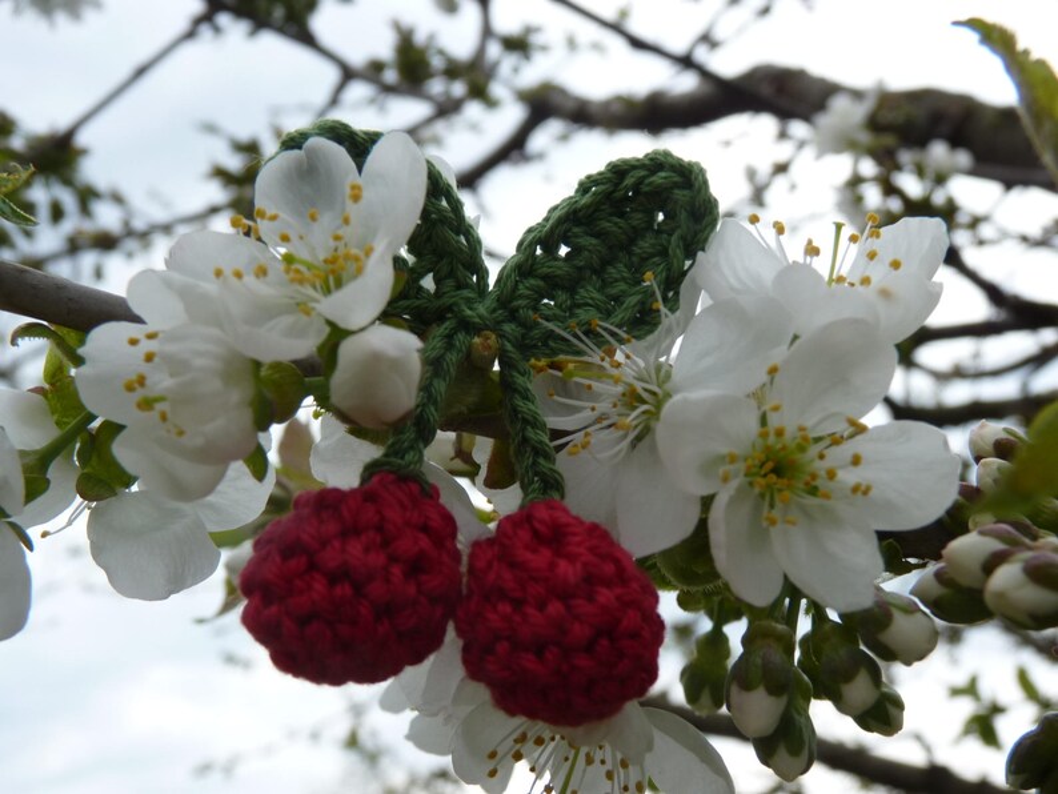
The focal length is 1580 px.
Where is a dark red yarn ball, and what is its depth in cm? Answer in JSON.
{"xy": [557, 617], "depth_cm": 14.5}
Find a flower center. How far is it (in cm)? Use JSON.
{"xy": [613, 384], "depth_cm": 18.1}
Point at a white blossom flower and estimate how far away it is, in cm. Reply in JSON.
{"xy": [545, 744], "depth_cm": 18.5}
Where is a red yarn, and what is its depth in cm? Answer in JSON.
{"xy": [353, 582], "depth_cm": 14.4}
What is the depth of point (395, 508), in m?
0.147
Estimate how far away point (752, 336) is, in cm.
16.8
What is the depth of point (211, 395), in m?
0.150
